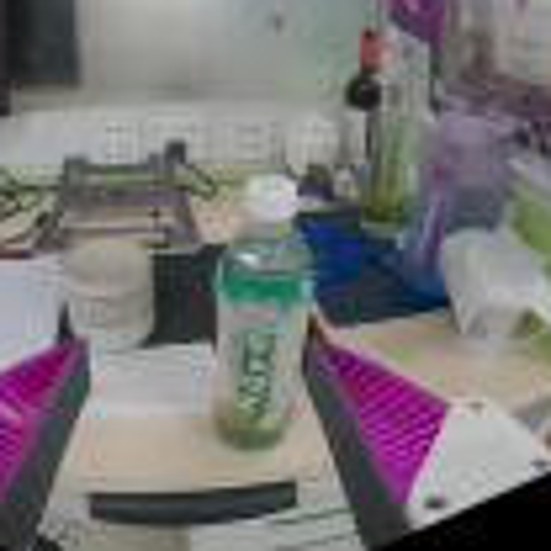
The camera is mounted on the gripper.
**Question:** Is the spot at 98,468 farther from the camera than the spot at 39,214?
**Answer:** Nope.

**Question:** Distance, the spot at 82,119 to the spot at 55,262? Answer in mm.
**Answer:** Roughly 287 mm.

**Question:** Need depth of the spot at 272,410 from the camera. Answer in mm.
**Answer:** Roughly 315 mm.

